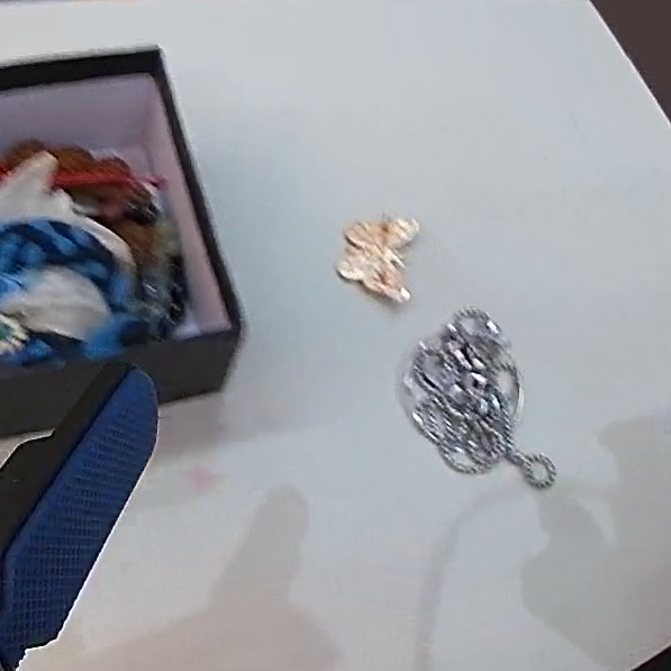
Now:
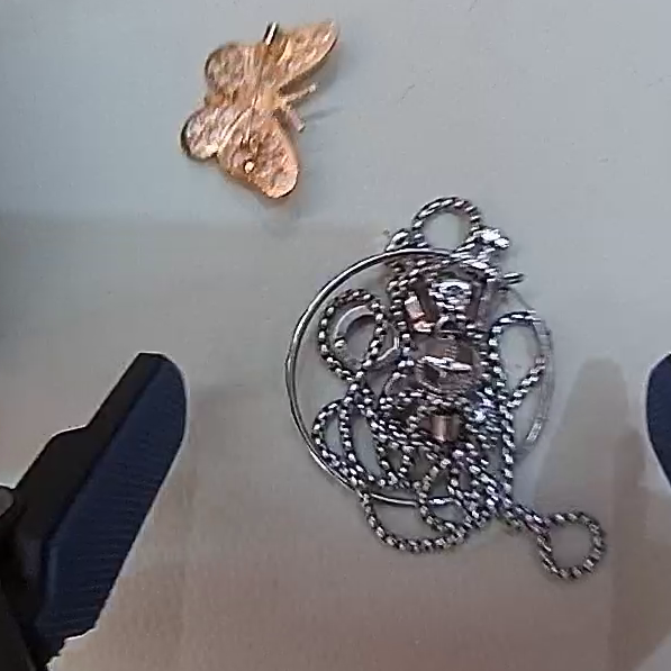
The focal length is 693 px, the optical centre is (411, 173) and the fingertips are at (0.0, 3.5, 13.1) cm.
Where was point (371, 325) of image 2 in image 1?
[441, 365]
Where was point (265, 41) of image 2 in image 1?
[380, 222]
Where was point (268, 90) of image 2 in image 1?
[385, 249]
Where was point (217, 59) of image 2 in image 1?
[350, 229]
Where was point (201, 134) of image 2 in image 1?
[347, 266]
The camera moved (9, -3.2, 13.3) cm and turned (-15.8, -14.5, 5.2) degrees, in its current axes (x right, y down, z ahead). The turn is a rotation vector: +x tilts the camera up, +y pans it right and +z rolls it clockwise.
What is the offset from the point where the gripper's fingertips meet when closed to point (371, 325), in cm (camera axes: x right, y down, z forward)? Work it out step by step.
Same point in image 1: (441, 365)
Lens distortion: small
Without the rotation = (441, 365) rotated by (15.8, 14.5, -5.2) degrees = (628, 161)
Shift in x = 628 - 371 = 257 px
Pixels from centre = 628 - 411 = 217 px
Depth = (focal length * move right - pixels from centre * move ahead) / shift = (693 * 9 - 217 * 13.3) / 257 = (6237 - 2886.1) / 257 = 3350.9 / 257 = 13.0 cm
Right of the camera = (x - centre x) * depth / focal length = (371 - 411) * 13.0 / 693 = -0.8 cm
Down from the camera = (y - centre y) * depth / focal length = (325 - 173) * 13.0 / 693 = 2.9 cm
Offset = (right, down, depth) - fingertips = (-0.8, 2.9, 13.0) - (0.0, 3.5, 13.1) = (-0.8, -0.6, -0.1) cm
Between the fingers? yes
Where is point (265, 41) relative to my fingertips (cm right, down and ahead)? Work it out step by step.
Same point in image 1: (380, 222)
Lens distortion: small
Without the rotation = (380, 222) rotated by (15.8, 14.5, -5.2) degrees = (555, 21)
Shift in x = 555 - 265 = 290 px
Pixels from centre = 555 - 411 = 144 px
Depth = (focal length * move right - pixels from centre * move ahead) / shift = (693 * 9 - 144 * 13.3) / 290 = (6237 - 1915.2) / 290 = 4321.8 / 290 = 14.9 cm
Right of the camera = (x - centre x) * depth / focal length = (265 - 411) * 14.9 / 693 = -3.1 cm
Down from the camera = (y - centre y) * depth / focal length = (41 - 173) * 14.9 / 693 = -2.8 cm
Offset = (right, down, depth) - fingertips = (-3.1, -2.8, 14.9) - (0.0, 3.5, 13.1) = (-3.1, -6.3, 1.8) cm
Between the fingers? no
